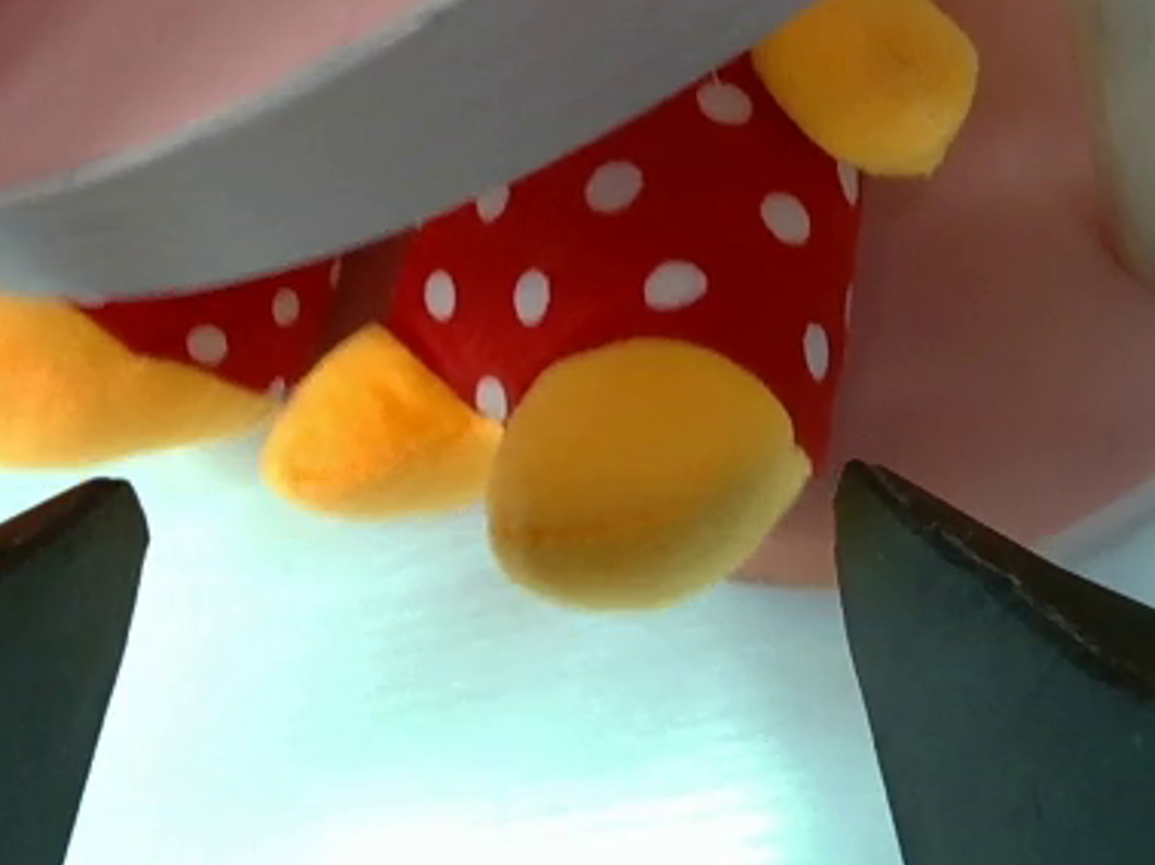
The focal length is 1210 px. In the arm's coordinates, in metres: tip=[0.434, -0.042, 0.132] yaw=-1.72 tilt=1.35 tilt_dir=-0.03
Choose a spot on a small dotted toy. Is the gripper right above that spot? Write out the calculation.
Small dotted toy: at (603, 346)
Spot straight below the gripper: (483, 504)
Gap right in the picture ~ 0.011 m
Gap up in the picture ~ 0.025 m
Picture right, in the arm's axes = (cos(yaw), sin(yaw)) = (cos(-1.72), sin(-1.72)) = (-0.149, -0.989)
Picture up, in the arm's axes = (-sin(yaw), cos(yaw)) = (0.989, -0.149)
Move = gap right * picture right + gap up * picture up = 0.011 * (-0.149, -0.989) + 0.025 * (0.989, -0.149) = (0.023, -0.015) m
Goal = tip + move = (0.434, -0.042) + (0.023, -0.015) = (0.457, -0.057) m
Distance to move = sqrt(0.023**2 + (-0.015)**2) = 0.027 m
Lined up (within 0.02 m)? 0.027 >= 0.02, so no
